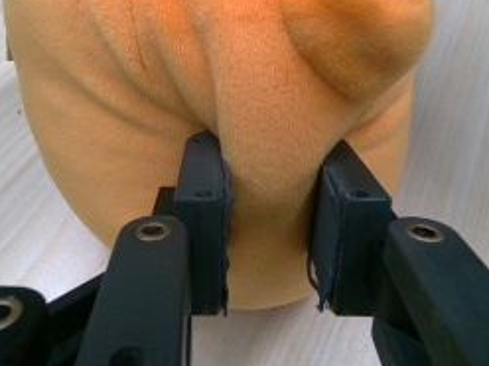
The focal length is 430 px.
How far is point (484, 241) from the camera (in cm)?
17.3
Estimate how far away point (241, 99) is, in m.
0.088
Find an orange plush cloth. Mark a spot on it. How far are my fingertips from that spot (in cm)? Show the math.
Where the fingertips would meet: pixel (263, 174), depth ≈ 11.4 cm
Orange plush cloth: pixel (227, 22), depth ≈ 8.6 cm
Ahead = object depth − fingertip depth = 8.6 − 11.4 = -2.8 cm
Right of the fingertips ≈ -0.9 cm
Down from the fingertips ≈ -3.2 cm
Straight-line distance = √(ahead² + right² + down²) = √((-2.8)² + (-0.9)² + (-3.2)²) = 4.3 cm
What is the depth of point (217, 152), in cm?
9.5
